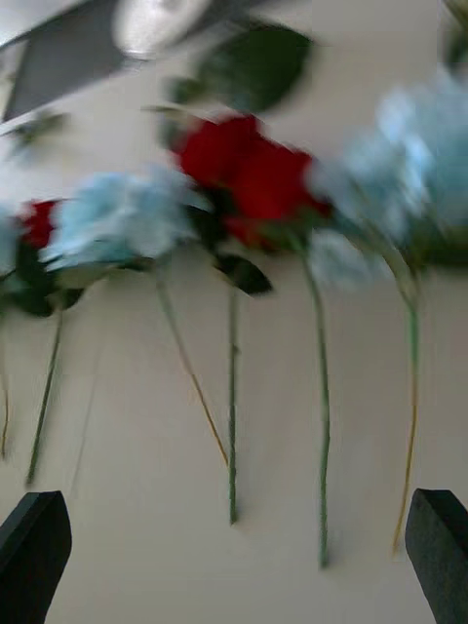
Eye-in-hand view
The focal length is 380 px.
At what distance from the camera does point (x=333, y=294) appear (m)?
0.306 m.
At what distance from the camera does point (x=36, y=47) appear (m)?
2.365 m.
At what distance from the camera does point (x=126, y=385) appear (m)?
0.399 m.
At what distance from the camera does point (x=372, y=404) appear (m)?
0.274 m.
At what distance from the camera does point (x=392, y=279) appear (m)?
0.286 m.
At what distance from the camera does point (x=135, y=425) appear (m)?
0.382 m.
